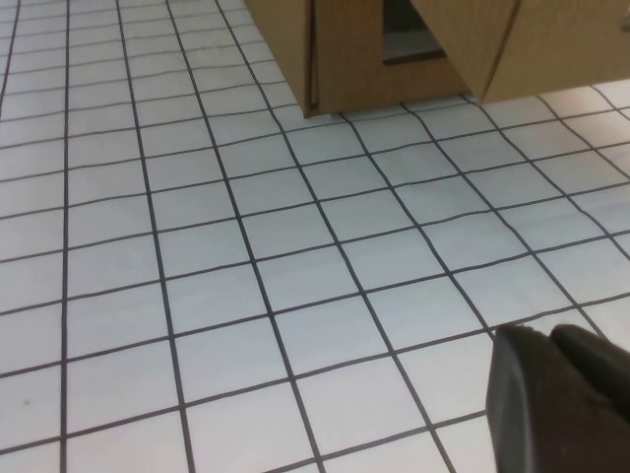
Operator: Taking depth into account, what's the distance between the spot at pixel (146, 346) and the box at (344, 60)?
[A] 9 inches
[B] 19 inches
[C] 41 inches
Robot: A
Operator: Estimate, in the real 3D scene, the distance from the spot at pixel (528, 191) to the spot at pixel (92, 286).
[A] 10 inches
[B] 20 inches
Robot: A
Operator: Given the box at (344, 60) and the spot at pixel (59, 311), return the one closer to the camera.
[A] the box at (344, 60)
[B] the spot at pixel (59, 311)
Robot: B
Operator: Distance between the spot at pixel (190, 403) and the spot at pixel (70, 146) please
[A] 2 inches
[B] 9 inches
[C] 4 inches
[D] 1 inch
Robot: B
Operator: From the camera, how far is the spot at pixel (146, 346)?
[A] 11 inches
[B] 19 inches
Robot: A
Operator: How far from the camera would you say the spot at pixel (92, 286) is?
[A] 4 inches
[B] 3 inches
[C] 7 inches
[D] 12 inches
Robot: D
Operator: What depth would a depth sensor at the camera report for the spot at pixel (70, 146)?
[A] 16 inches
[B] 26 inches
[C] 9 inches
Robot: A
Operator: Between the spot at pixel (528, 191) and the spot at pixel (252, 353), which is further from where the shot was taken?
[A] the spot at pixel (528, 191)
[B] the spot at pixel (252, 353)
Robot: A
